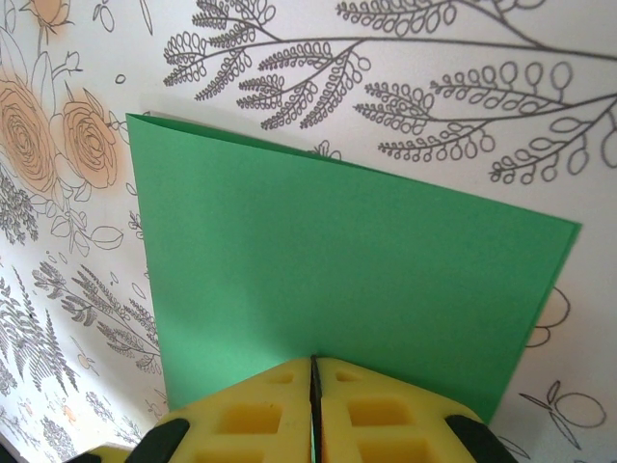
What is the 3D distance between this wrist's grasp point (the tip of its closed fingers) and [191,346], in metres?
0.046

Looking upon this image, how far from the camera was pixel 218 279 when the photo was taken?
9.8 centimetres

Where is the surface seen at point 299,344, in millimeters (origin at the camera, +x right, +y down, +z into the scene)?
(-3, 27, 91)

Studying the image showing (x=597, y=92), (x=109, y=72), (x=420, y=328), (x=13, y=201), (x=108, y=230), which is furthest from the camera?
(x=13, y=201)

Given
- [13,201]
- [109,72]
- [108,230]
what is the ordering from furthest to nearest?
[13,201] → [108,230] → [109,72]

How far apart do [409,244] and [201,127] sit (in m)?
0.053

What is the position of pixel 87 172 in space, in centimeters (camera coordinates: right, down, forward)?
(-7.1, -1.9, 11.8)

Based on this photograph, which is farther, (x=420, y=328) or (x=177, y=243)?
(x=177, y=243)

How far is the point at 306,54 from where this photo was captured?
0.067 meters

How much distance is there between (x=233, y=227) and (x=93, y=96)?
5.8 cm

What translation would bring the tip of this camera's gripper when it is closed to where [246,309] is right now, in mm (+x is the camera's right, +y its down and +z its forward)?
(-18, -16, 3)

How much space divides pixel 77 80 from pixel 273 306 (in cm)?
8.4

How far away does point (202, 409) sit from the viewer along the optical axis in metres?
0.066

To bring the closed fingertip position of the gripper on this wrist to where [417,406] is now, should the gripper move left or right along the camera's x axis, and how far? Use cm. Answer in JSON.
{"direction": "right", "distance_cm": 1.8}

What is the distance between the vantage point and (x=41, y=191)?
13.9cm

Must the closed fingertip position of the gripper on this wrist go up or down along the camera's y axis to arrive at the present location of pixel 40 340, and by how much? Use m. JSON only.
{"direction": "down", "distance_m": 0.023}

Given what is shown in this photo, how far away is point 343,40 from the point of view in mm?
62

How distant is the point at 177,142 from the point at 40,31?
0.061m

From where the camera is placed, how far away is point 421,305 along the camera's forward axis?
0.071 meters

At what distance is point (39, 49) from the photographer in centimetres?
10.9

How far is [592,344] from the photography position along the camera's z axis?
0.190 ft

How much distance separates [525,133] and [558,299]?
0.087 feet

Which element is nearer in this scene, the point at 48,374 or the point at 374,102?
the point at 374,102

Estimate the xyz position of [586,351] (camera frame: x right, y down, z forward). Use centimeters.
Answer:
(4.4, 1.9, 5.9)

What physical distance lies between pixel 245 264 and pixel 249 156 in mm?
27

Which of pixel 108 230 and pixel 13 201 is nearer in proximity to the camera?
pixel 108 230

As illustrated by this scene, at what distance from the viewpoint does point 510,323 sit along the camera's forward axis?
64 mm
